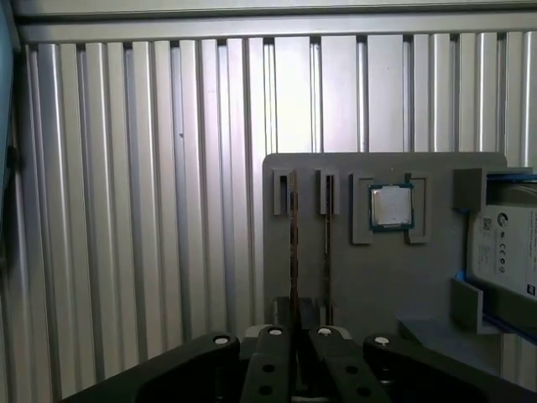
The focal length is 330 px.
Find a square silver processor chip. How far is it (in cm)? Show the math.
Pixel: (390, 199)
Endpoints: (391, 185), (392, 229)
Size in the image = sqrt((392 - 391)^2 + (229 - 185)^2) = 44 px
True size: about 3.6 cm
Depth = focal length * true size / size in the image = 330 * 3.6 / 44 = 27.0 cm
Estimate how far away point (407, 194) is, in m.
0.267
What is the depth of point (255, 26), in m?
0.276
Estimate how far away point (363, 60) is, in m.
0.279
